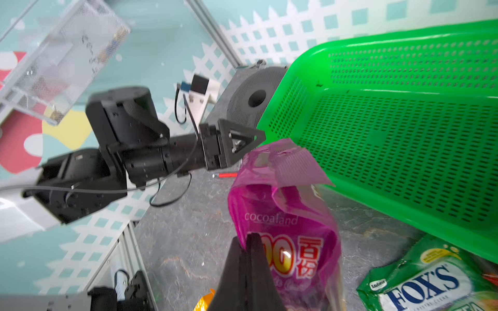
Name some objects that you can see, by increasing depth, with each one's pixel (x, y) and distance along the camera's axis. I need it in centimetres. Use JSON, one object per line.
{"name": "green plastic basket", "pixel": [403, 125], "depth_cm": 31.0}
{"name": "clear plastic box", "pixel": [60, 62], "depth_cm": 33.3}
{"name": "gray roll", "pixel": [247, 105], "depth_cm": 47.6}

